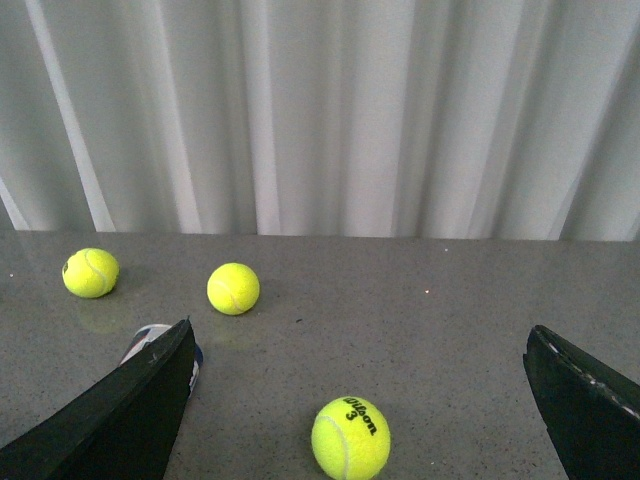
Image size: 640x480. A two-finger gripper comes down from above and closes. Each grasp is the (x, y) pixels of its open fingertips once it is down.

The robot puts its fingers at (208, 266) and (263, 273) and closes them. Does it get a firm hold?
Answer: No

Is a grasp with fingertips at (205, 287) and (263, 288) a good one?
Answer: Yes

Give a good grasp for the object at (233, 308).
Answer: [[202, 292], [264, 287]]

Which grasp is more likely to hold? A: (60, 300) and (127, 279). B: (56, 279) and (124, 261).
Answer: B

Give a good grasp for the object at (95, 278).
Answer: [[62, 287], [119, 259]]

